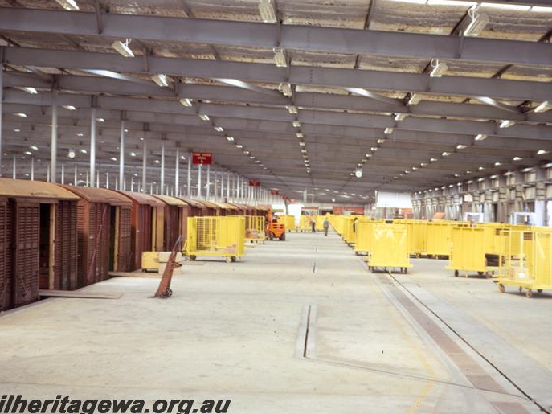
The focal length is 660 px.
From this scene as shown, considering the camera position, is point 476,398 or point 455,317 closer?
point 476,398

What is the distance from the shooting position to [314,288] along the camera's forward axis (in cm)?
1866

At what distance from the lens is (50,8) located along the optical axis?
1566 centimetres

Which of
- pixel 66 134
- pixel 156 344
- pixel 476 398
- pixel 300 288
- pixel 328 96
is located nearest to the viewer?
pixel 476 398

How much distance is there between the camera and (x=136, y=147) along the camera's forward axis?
4330cm

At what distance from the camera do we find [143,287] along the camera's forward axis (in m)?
17.7

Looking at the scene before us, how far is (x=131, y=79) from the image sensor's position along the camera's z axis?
20.9 meters

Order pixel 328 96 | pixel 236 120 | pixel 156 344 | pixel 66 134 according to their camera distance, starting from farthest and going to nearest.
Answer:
1. pixel 66 134
2. pixel 236 120
3. pixel 328 96
4. pixel 156 344

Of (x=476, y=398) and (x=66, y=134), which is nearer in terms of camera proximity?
(x=476, y=398)

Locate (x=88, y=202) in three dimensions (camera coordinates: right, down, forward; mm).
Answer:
(-4929, -127, 17515)

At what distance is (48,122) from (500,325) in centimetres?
2544

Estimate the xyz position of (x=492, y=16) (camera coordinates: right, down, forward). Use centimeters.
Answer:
(471, -413, 1431)

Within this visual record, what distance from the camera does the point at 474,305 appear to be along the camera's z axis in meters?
15.8

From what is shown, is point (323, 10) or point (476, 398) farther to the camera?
point (323, 10)

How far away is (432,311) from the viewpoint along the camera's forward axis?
1462 cm

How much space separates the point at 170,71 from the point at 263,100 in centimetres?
495

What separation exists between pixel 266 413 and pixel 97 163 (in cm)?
5100

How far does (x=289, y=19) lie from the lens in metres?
15.1

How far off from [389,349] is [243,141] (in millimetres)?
26855

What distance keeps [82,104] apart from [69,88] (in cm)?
343

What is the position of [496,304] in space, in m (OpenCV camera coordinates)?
(5.37, 2.36, 16.01)

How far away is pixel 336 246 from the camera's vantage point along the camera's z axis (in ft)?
149

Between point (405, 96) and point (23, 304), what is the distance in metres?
14.8
